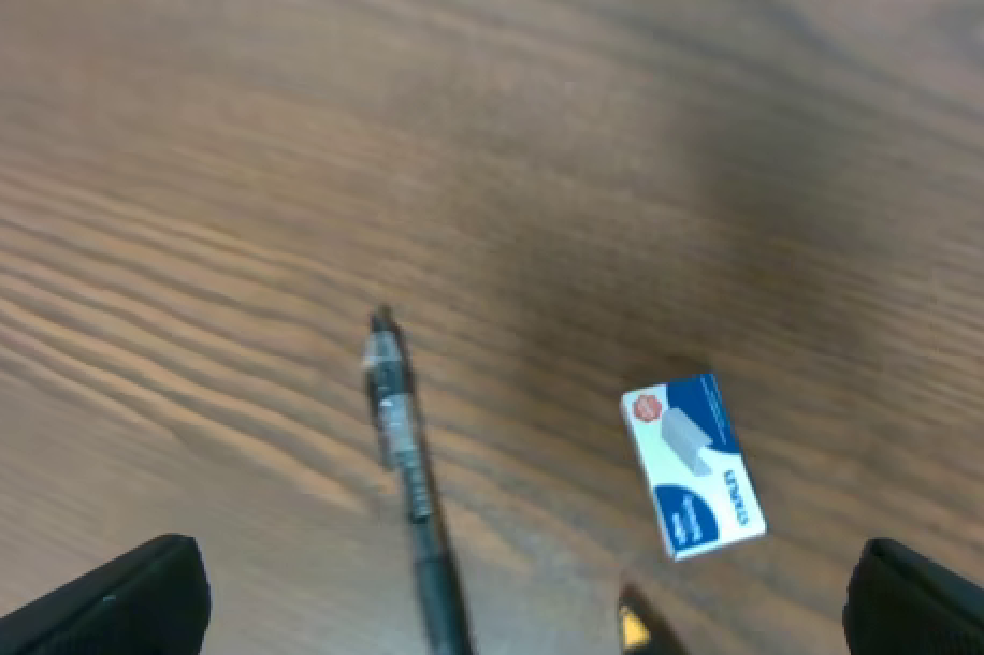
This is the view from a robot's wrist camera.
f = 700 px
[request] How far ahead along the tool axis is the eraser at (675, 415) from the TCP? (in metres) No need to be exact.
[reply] 0.12 m
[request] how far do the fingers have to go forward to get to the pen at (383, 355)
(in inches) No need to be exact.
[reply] 6 in
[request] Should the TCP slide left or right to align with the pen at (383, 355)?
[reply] Left
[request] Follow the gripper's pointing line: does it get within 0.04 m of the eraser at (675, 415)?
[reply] No
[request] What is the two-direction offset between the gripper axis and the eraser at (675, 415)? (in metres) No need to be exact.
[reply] Right: 0.05 m, then down: 0.05 m
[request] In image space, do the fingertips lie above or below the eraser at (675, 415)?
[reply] Below
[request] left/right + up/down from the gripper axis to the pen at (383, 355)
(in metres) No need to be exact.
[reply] Left: 0.05 m, then down: 0.04 m
